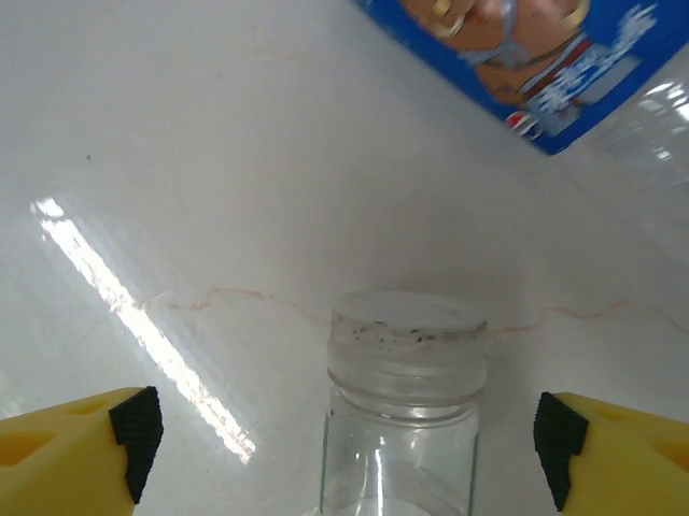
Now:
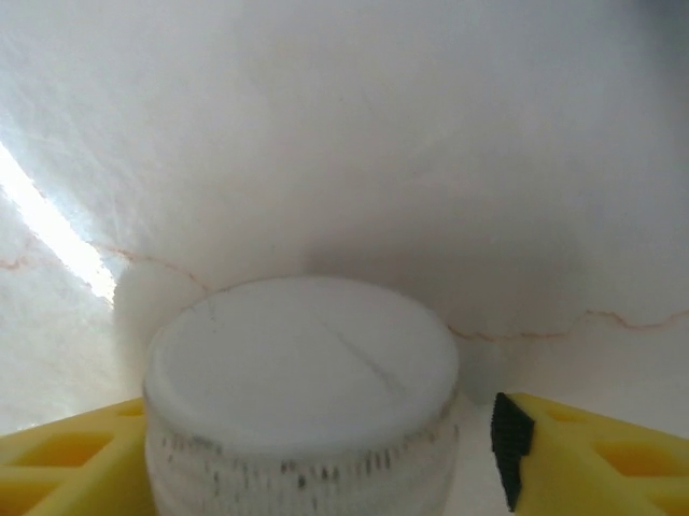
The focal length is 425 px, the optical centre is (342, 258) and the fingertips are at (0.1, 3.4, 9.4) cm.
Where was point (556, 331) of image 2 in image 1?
[529, 324]
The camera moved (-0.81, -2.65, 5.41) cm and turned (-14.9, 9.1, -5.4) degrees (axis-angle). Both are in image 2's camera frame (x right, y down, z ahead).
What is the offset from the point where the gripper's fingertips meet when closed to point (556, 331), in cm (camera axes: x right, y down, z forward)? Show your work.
Same point in image 1: (529, 324)
Lens distortion: small
Corrected for the turn = (529, 324) rotated by (14.9, -9.1, 5.4) degrees = (450, 225)
Shift in x = 450 - 556 = -106 px
Pixels from centre = 450 - 342 = 108 px
Depth = (focal length * move right - pixels from centre * move ahead) / shift = (425 * (-0.81) - 108 * 5.41) / (-106) = (-344.25 - 584.28) / (-106) = -928.53 / (-106) = 8.8 cm
Right of the camera = (x - centre x) * depth / focal length = (556 - 342) * 8.8 / 425 = 4.4 cm
Down from the camera = (y - centre y) * depth / focal length = (331 - 258) * 8.8 / 425 = 1.5 cm
From the fingertips = (right, down, depth) - fingertips = (4.4, 1.5, 8.8) - (0.1, 3.4, 9.4) = (4.3, -1.9, -0.6) cm
Is that point where the fingertips would close? no
